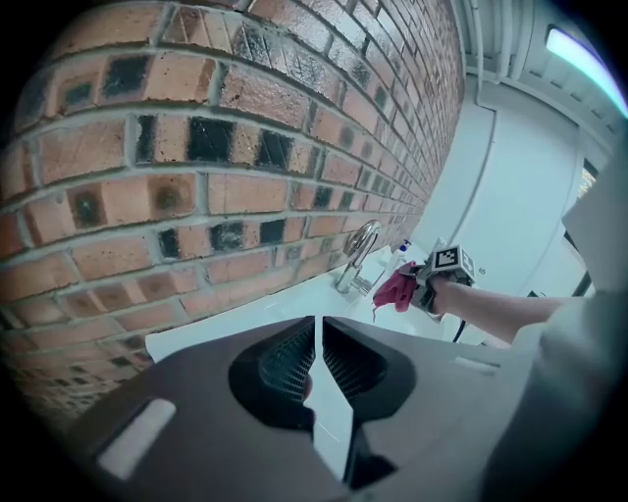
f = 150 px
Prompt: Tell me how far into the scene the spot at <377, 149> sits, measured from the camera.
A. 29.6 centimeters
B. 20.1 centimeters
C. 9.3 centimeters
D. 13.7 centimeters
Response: A. 29.6 centimeters

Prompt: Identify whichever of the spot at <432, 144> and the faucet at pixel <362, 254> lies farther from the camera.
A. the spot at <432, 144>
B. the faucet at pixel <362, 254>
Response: A. the spot at <432, 144>

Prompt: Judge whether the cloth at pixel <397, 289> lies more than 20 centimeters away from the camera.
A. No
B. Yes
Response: B. Yes

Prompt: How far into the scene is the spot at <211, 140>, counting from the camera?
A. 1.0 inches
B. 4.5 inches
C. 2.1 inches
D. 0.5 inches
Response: B. 4.5 inches

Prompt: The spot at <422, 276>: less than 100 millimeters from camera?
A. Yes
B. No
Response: B. No

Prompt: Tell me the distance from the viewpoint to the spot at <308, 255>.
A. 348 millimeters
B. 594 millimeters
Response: A. 348 millimeters

